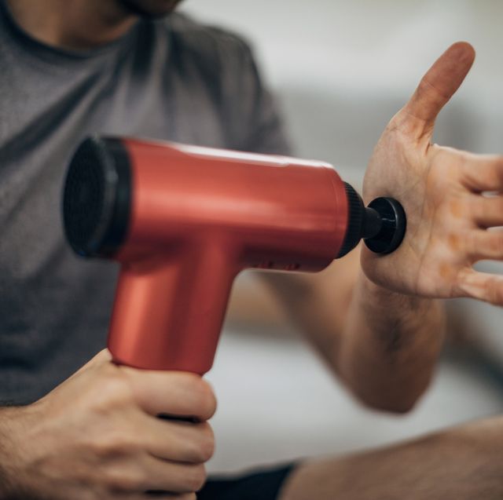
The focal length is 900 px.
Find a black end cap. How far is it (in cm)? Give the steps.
Position in the image: (97, 197)
Opposite edges: (93, 255), (102, 139)
Size in pixels = √((102 − 93)² + (255 − 139)²) = 116 px
True size ≈ 5.8 cm
Depth = focal length × true size / size in pixels = 900 × 5.8 / 116 = 45.0 cm
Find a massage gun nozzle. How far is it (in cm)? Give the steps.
Position in the image: (373, 224)
Opposite edges: (347, 216), (405, 232)
Size in pixels = √((405 − 347)² + (232 − 216)²) = 60 px
True size ≈ 3.5 cm
Depth = focal length × true size / size in pixels = 900 × 3.5 / 60 = 52.5 cm
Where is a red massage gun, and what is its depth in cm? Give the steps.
Position in the image: (205, 234)
Opposite edges: (78, 253), (401, 208)
Size in pixels = √((401 − 78)² + (253 − 208)²) = 326 px
True size ≈ 17.0 cm
Depth = focal length × true size / size in pixels = 900 × 17.0 / 326 = 46.9 cm
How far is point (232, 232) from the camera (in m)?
0.47
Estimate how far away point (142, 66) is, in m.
0.76
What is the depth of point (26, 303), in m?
0.68
